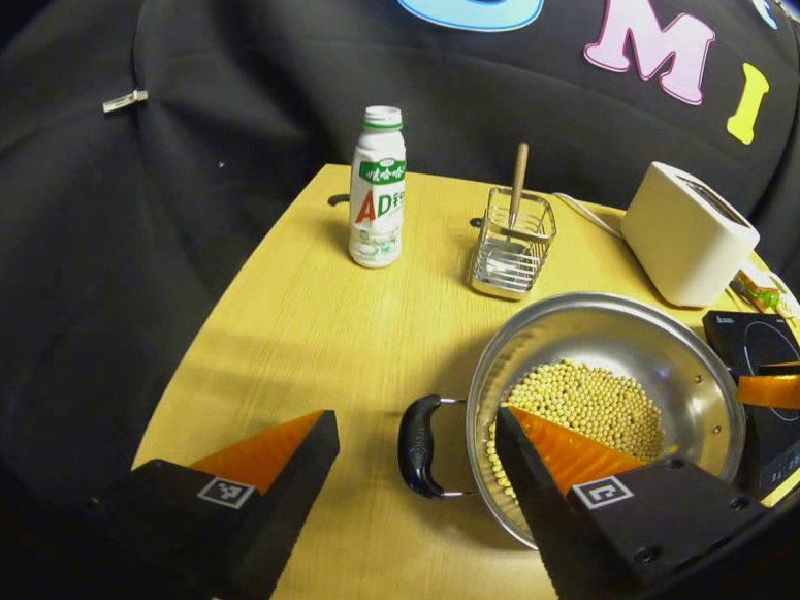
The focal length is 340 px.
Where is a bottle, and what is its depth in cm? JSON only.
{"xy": [378, 154], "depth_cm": 30.0}
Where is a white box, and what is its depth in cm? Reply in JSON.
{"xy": [690, 237], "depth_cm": 34.8}
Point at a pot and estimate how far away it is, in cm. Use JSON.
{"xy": [603, 329], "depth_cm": 29.3}
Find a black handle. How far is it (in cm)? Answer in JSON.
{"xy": [414, 425], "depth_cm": 17.1}
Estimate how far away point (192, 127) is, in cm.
49.8
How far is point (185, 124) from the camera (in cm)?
48.5
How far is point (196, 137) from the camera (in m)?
0.52
